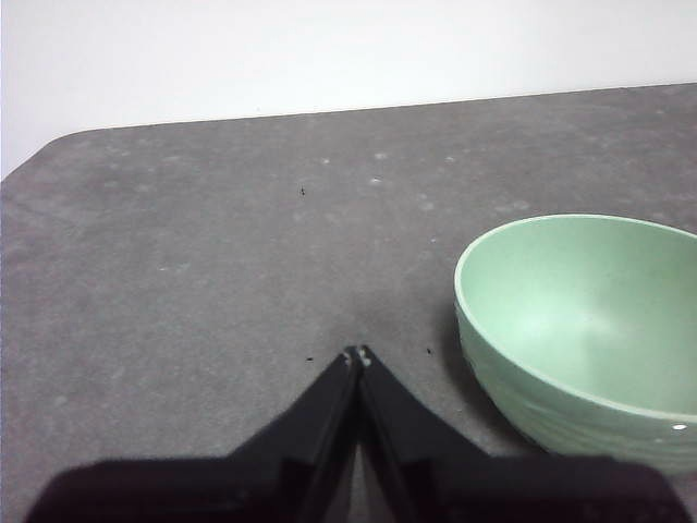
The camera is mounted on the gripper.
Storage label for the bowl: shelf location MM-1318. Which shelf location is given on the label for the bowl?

The label gives shelf location MM-1318.

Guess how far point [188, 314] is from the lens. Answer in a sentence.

The range from the camera to point [188, 314] is 13.6 inches.

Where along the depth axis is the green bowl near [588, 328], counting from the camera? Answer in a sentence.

The camera sees the green bowl near [588, 328] at a depth of 11.5 inches.

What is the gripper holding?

Nothing

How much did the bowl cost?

I can't tell the bowl's price from the photo.

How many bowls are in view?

One bowl

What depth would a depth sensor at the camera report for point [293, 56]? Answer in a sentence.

From the lens, point [293, 56] is about 28.3 inches away.

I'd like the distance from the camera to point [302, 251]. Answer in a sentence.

The range from the camera to point [302, 251] is 16.3 inches.

